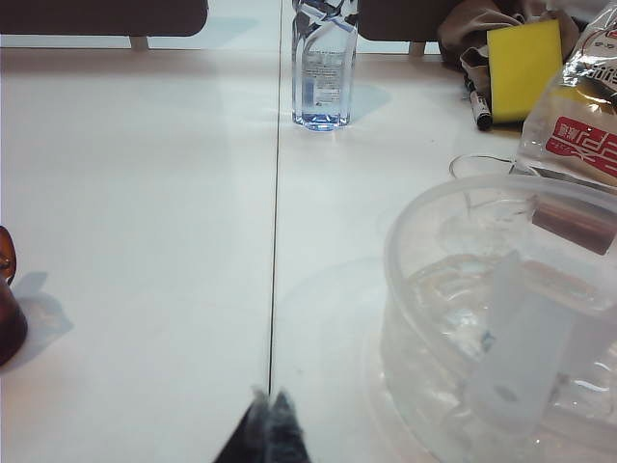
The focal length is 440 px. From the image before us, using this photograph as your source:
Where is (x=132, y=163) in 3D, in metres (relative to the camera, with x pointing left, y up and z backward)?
(0.160, 0.059, -0.388)

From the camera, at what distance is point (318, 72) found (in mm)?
420

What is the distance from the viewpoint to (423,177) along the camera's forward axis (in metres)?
0.388

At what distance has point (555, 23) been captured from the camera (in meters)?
0.450

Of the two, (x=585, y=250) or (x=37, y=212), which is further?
(x=37, y=212)

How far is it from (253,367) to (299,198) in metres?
0.159

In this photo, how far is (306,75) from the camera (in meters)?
0.429

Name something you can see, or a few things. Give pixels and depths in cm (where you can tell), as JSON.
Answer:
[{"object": "clear plastic bowl", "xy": [501, 319]}, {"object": "yellow sponge", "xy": [523, 53], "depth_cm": 45.3}]

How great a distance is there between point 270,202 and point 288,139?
109 mm

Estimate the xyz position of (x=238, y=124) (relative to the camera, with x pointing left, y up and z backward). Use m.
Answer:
(0.078, 0.109, -0.456)

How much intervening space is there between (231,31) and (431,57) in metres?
0.324

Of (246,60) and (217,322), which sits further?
(246,60)

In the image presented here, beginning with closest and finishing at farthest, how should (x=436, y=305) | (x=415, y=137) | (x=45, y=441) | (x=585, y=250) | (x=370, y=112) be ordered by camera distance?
(x=45, y=441)
(x=436, y=305)
(x=585, y=250)
(x=415, y=137)
(x=370, y=112)

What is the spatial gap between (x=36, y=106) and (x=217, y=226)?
0.988 ft

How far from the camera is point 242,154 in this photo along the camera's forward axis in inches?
16.03

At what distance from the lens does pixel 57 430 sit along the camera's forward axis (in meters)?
0.200

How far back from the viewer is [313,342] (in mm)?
244

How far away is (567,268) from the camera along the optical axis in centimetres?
25.9
